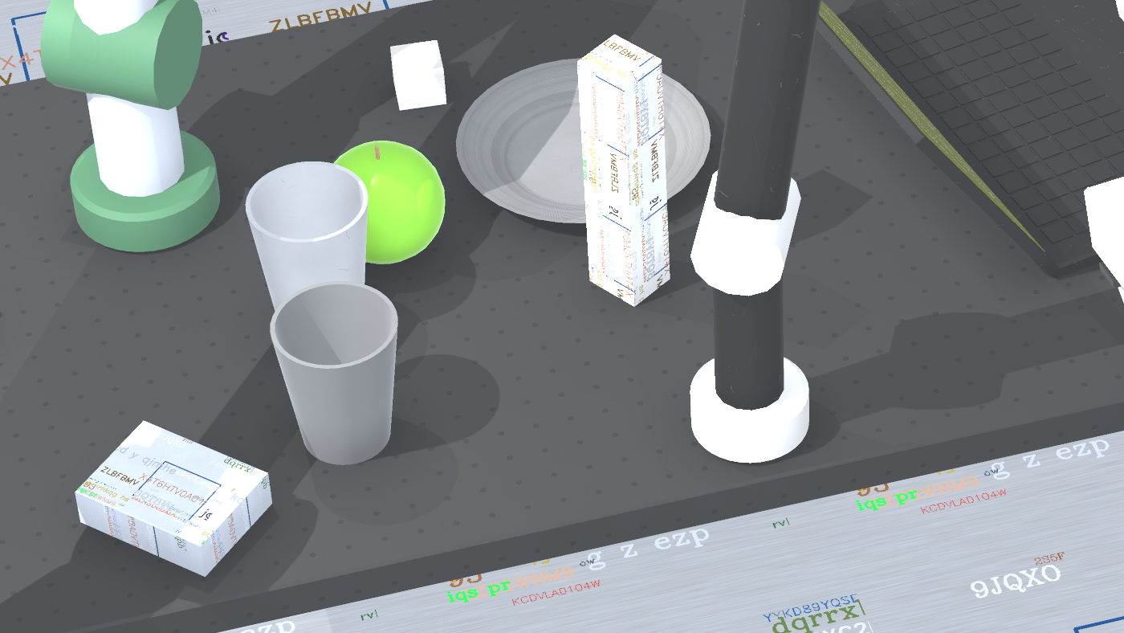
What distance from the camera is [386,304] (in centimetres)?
246.6

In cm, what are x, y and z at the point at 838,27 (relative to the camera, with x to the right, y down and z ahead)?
(18.5, -19.3, 263.7)

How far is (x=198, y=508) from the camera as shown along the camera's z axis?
2436 millimetres

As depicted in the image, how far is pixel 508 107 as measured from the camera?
2.730 m

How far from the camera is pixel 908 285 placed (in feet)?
8.518

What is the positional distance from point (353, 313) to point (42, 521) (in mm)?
235

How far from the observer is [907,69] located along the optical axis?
2739mm

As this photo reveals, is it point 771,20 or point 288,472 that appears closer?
point 771,20

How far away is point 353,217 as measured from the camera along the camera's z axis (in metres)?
2.560

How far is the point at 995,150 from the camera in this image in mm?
2672

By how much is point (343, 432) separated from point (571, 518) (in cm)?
15.4

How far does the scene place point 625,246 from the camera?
2561mm

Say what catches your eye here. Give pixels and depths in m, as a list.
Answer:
- cup (339, 367): 2.425 m

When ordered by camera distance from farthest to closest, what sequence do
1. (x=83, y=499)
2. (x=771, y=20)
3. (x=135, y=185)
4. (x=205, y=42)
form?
1. (x=205, y=42)
2. (x=135, y=185)
3. (x=83, y=499)
4. (x=771, y=20)

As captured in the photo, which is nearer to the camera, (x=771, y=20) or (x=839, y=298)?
(x=771, y=20)

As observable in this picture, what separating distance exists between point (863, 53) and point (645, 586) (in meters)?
0.999

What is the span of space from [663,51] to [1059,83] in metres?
0.281

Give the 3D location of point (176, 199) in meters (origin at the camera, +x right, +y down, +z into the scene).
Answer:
(-0.259, -0.078, 2.641)
